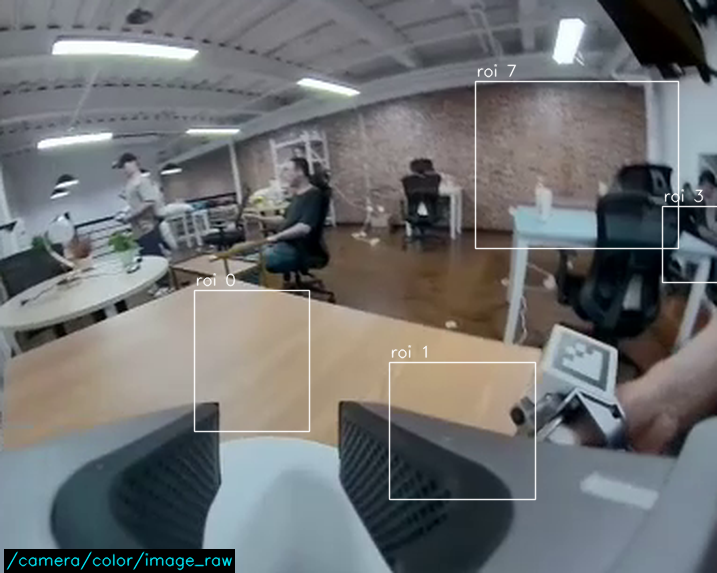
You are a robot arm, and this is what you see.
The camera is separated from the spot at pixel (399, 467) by 7.6 cm.
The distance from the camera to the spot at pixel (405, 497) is 7.4 cm.
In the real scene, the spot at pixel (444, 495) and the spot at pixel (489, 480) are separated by 1.3 cm, point to point.
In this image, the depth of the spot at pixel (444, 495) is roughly 6.8 cm.
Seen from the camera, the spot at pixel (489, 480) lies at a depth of 6.4 cm.
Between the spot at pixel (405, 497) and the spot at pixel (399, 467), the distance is 1.0 cm.
